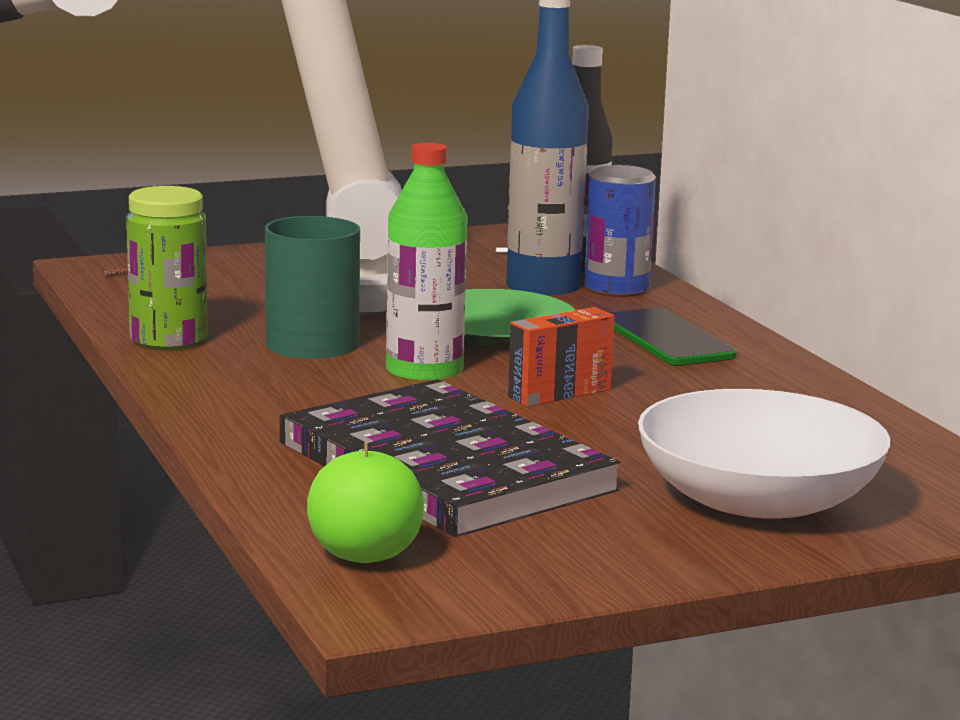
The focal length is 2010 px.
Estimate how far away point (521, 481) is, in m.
1.479
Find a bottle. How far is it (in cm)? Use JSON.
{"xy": [548, 165], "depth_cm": 197.8}
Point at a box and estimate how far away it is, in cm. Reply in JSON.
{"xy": [560, 356], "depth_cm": 170.8}
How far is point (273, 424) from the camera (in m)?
1.646
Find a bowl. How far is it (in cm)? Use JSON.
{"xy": [762, 448], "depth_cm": 158.3}
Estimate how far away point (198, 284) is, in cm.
181.1
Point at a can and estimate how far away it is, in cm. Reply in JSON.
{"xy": [619, 230], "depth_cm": 199.6}
